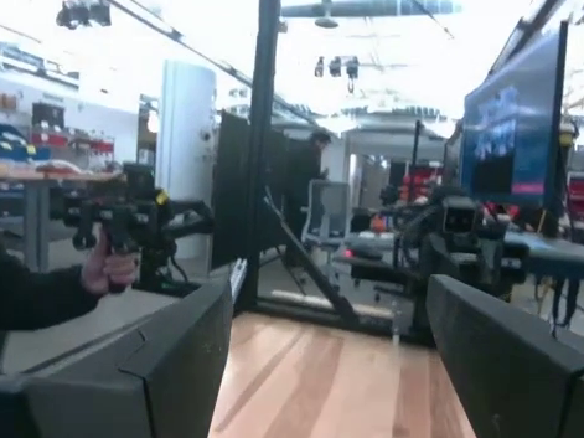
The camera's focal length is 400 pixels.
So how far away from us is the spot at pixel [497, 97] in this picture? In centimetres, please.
approx. 126 centimetres
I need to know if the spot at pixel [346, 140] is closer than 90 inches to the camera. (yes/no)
no
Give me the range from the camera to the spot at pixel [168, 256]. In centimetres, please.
approx. 93 centimetres
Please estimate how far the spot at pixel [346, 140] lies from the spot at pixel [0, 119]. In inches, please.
approx. 144 inches
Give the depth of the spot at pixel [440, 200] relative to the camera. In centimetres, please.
approx. 63 centimetres
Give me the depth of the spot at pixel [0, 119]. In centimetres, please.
approx. 405 centimetres
